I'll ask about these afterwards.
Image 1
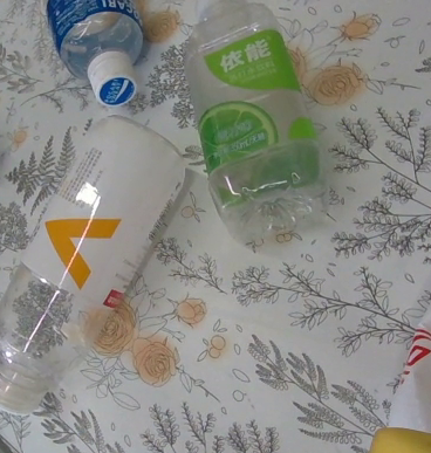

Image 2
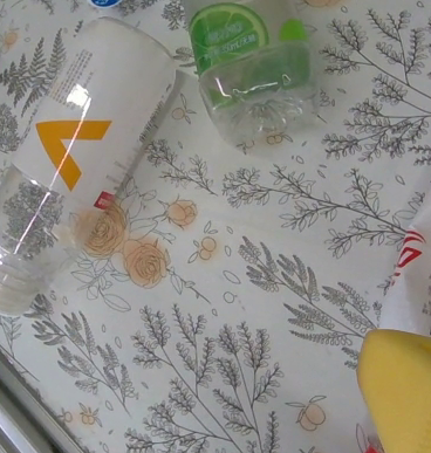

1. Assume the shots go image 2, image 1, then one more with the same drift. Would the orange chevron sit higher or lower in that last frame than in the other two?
lower
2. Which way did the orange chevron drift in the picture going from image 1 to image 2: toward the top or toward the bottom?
toward the top
